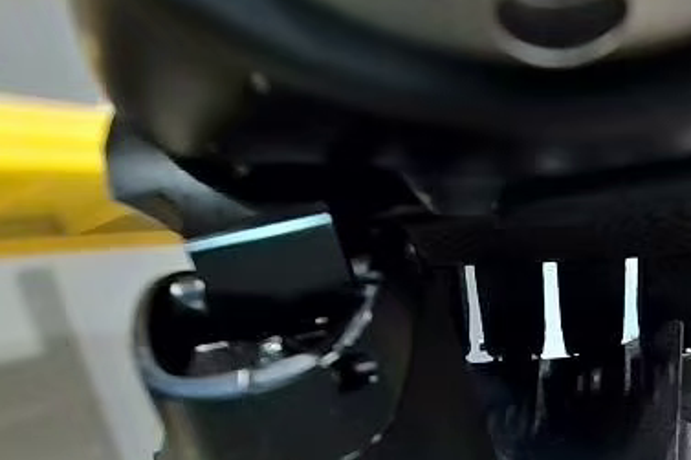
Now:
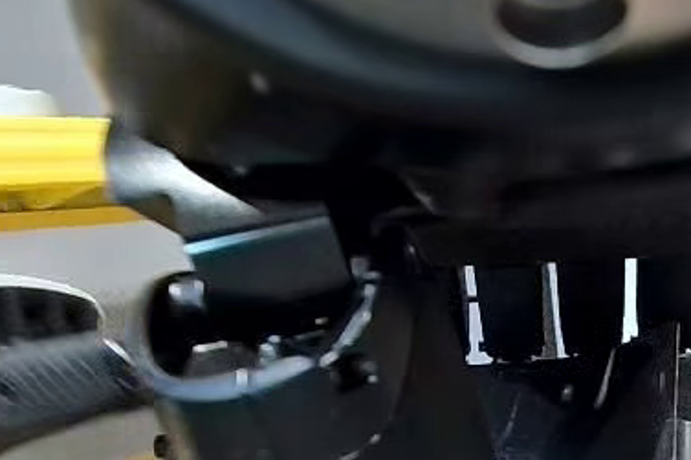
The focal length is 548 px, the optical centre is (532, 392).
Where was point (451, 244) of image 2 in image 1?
on the gripper
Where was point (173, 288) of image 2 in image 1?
on the gripper
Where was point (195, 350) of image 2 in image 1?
on the gripper
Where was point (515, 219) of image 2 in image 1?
on the gripper
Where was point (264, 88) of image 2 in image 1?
on the gripper
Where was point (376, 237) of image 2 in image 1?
on the gripper
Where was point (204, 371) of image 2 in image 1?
on the gripper
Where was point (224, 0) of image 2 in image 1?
on the gripper
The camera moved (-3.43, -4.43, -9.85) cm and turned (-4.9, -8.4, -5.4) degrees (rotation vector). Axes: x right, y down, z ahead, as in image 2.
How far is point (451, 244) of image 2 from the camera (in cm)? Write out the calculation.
Match in image 1: it moves with the camera, so can't triangulate
Depth by eye ≈ 7.0 cm
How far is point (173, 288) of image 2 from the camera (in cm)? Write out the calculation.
Match in image 1: it moves with the camera, so can't triangulate
Depth by eye ≈ 6.2 cm
